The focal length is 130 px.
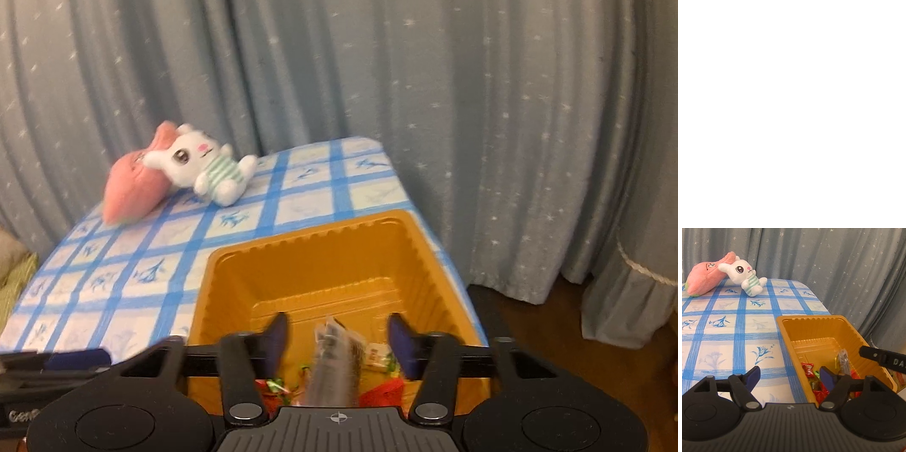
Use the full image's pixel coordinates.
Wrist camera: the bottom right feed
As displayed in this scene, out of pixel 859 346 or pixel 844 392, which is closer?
pixel 844 392

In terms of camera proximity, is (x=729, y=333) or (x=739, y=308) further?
(x=739, y=308)

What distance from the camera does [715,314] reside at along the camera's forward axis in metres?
0.34

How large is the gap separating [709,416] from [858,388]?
0.10m

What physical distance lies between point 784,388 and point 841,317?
0.847 feet

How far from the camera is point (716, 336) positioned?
0.29 metres

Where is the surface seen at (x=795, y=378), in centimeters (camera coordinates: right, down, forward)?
(0.3, 8.2, 26.3)

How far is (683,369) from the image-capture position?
19.8 cm

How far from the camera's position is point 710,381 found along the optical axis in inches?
2.99

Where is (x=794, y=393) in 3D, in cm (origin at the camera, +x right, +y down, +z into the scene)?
(0.2, 10.5, 23.9)

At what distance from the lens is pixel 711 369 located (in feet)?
0.74

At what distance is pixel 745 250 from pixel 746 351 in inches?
20.28

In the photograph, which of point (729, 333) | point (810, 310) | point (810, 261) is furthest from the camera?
point (810, 261)

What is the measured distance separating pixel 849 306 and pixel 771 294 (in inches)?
30.28

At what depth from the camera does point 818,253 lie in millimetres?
634

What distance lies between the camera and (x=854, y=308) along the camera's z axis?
1.00 meters

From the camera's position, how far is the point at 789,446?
36mm
